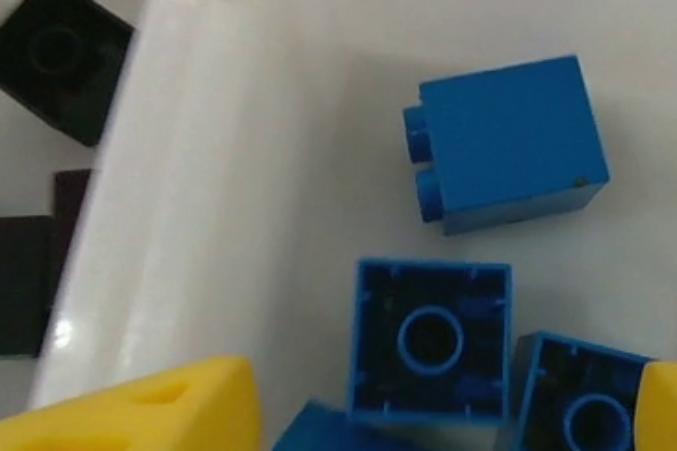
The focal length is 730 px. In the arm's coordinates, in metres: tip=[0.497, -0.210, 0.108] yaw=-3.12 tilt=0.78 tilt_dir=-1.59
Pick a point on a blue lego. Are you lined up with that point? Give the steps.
Blue lego: pixel (507, 138)
Going straight down, the gripper lands at: (438, 387)
Error right in the image ≈ 0.014 m
Error up in the image ≈ 0.055 m
Image right, in the arm's axes = (cos(yaw), sin(yaw)) = (cos(-3.12), sin(-3.12)) = (-1.000, -0.022)
Image up, in the arm's axes = (-sin(yaw), cos(yaw)) = (0.022, -1.000)
Move = error right * image right + error up * image up = 0.014 * (-1.000, -0.022) + 0.055 * (0.022, -1.000) = (-0.013, -0.055) m
New position = tip + move = (0.497, -0.210) + (-0.013, -0.055) = (0.484, -0.265) m
Distance to move = sqrt((-0.013)^2 + (-0.055)^2) = 0.057 m
Lined up (within 0.02 m)? 0.057 >= 0.02, so no
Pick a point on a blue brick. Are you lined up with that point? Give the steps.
Blue brick: pixel (564, 442)
Going straight down, the gripper lands at: (438, 387)
Error right in the image ≈ 0.025 m
Error up in the image ≈ -0.010 m
Image right, in the arm's axes = (cos(yaw), sin(yaw)) = (cos(-3.12), sin(-3.12)) = (-1.000, -0.022)
Image up, in the arm's axes = (-sin(yaw), cos(yaw)) = (0.022, -1.000)
Move = error right * image right + error up * image up = 0.025 * (-1.000, -0.022) + (-0.010) * (0.022, -1.000) = (-0.025, 0.009) m
New position = tip + move = (0.497, -0.210) + (-0.025, 0.009) = (0.472, -0.201) m
Distance to move = sqrt((-0.025)^2 + 0.009^2) = 0.027 m
Lined up (within 0.02 m)? 0.027 >= 0.02, so no
